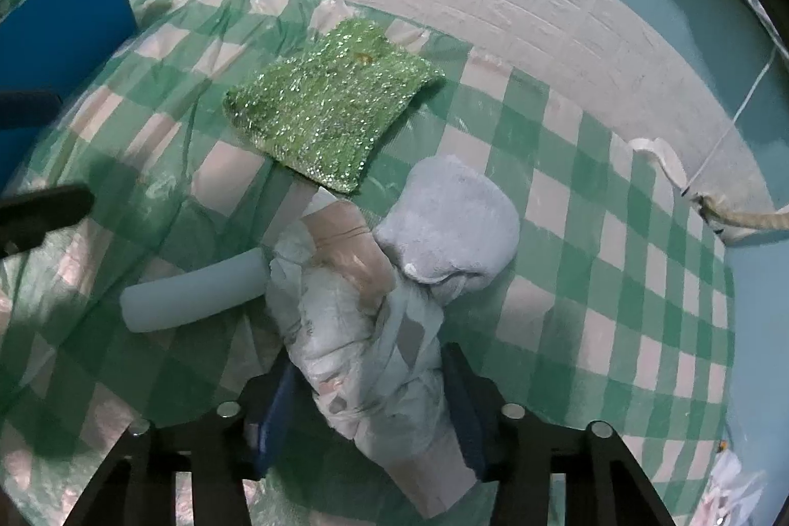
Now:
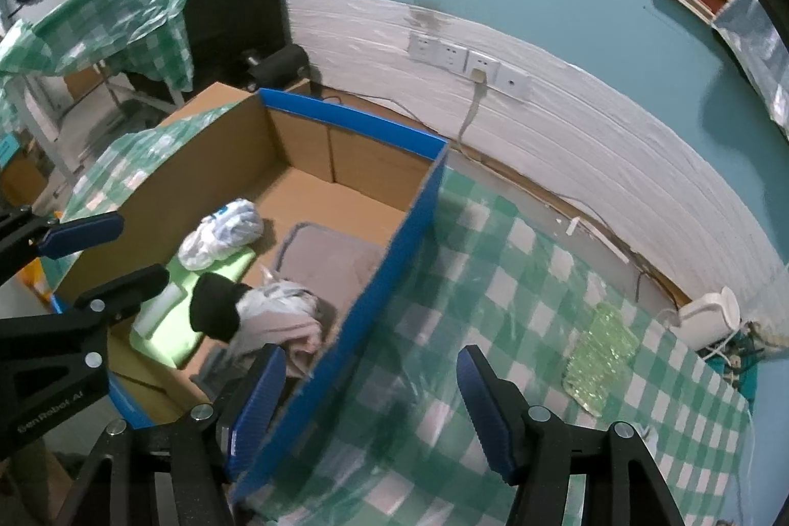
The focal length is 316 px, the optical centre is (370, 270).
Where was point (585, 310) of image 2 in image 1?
[306, 37]
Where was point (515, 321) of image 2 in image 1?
[168, 68]
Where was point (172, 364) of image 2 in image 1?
out of view
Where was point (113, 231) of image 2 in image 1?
moved
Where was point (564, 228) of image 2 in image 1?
hidden
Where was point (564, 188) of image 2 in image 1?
hidden
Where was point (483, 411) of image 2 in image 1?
on the gripper
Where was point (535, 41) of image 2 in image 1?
out of view
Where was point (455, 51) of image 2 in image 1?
out of view
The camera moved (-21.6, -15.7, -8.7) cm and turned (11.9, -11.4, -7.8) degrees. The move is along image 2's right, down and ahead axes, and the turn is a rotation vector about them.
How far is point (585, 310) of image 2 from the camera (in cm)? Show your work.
In image 1: (306, 37)
Lens distortion: too large to triangulate
Depth by eye ~ 27.7 cm
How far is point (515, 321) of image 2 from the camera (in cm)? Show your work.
In image 1: (168, 68)
Lens distortion: too large to triangulate
Depth by eye ~ 27.2 cm
